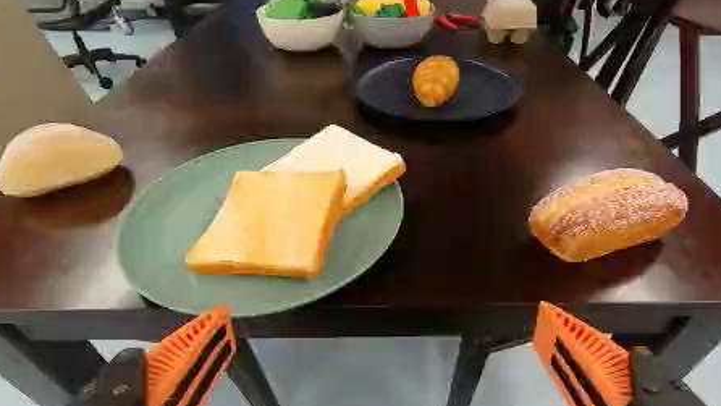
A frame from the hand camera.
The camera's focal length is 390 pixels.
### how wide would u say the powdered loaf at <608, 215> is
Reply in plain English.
Somewhere near 6.5 centimeters.

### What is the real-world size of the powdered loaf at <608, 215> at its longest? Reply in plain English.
About 12.7 centimeters, I think.

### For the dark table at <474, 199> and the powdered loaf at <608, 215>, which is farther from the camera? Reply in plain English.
The dark table is further away.

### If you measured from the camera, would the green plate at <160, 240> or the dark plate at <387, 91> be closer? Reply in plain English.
I'd say the green plate.

